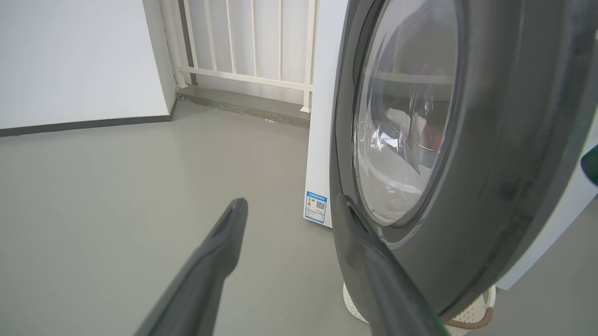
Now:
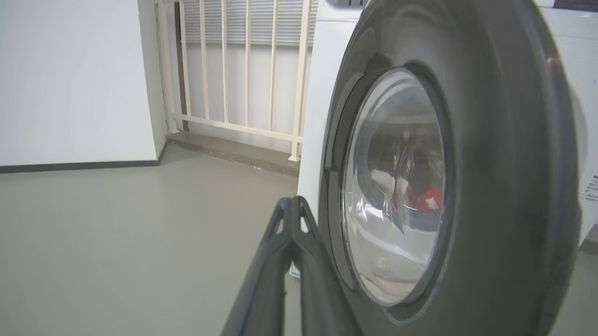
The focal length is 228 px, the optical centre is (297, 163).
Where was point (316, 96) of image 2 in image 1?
[327, 27]
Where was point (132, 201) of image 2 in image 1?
[150, 154]
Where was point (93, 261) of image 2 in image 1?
[120, 207]
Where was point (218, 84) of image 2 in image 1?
[224, 31]
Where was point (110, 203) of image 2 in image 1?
[129, 156]
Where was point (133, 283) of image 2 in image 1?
[159, 225]
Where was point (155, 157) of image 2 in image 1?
[167, 113]
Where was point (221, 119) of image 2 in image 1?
[229, 70]
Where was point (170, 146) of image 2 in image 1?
[180, 101]
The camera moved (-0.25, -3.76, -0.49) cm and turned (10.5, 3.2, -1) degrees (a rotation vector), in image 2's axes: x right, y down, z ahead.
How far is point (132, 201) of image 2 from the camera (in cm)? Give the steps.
Same point in image 1: (150, 154)
Lens distortion: small
Without the rotation = (150, 154) rotated by (-10.5, -3.2, 1) degrees = (130, 194)
Disparity in y = 194 - 201 = -7 px, too small to triangulate
Estimated depth ≈ 101.1 cm
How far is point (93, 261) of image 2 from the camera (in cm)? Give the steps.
Same point in image 1: (120, 207)
Lens distortion: too large to triangulate
Estimated depth ≈ 68.6 cm
